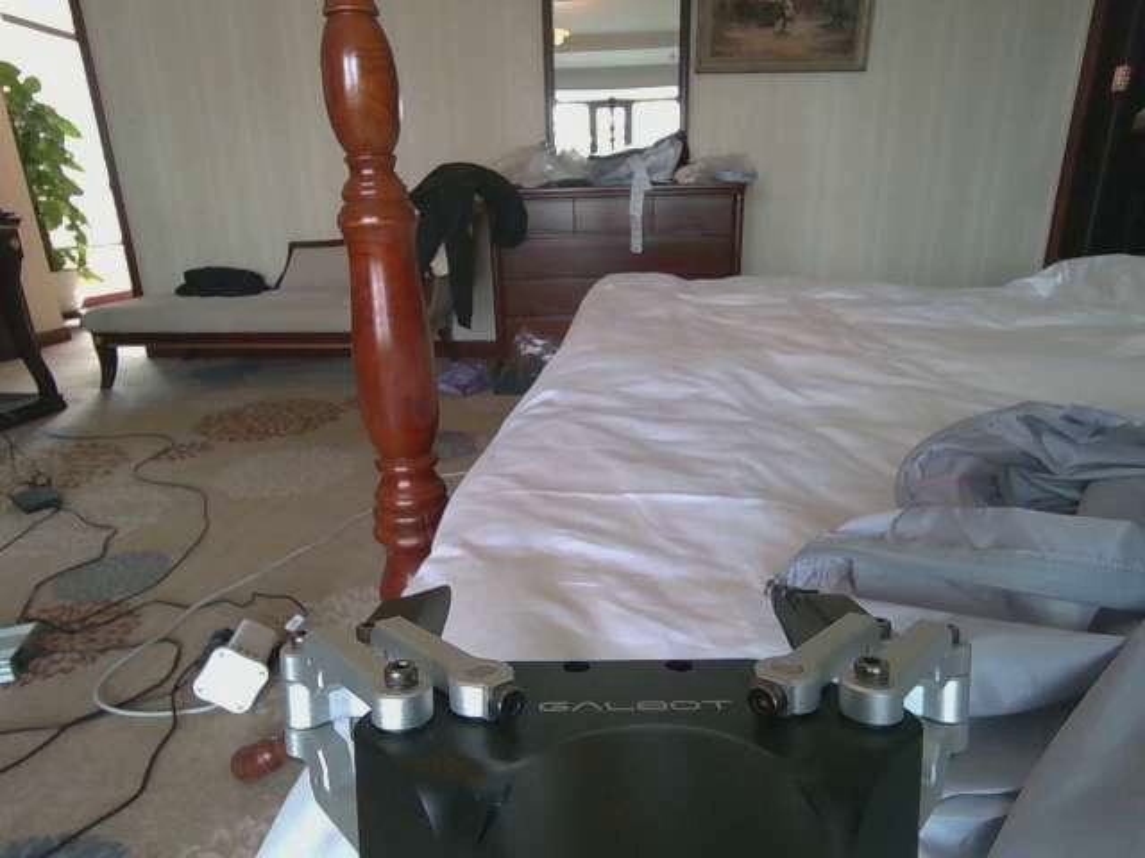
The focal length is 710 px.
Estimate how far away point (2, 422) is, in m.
2.842
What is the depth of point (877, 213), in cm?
356.9
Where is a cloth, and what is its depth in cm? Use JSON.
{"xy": [448, 192], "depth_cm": 295.5}
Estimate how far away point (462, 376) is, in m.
3.232
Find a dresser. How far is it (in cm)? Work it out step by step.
Pixel: (578, 236)
Opposite edges: (492, 272), (739, 265)
Apparent size = √((739 − 492)² + (272 − 265)²) = 247 px
True size ≈ 115.9 cm
Distance from the camera = focal length × true size / apparent size = 710 × 115.9 / 247 = 333.2 cm
